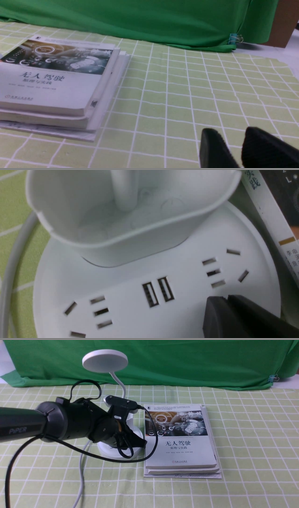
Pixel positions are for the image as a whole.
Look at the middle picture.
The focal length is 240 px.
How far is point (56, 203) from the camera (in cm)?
8.9
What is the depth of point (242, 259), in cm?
12.9
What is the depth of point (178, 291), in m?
0.125
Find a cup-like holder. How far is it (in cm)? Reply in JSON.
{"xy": [123, 246], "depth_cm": 8.2}
